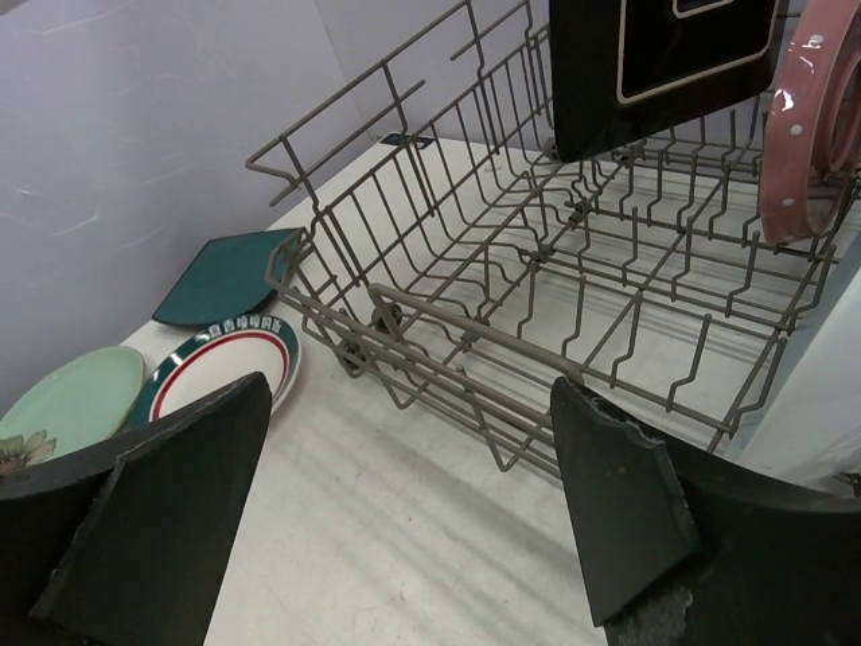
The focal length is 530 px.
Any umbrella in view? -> No
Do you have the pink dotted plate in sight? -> Yes
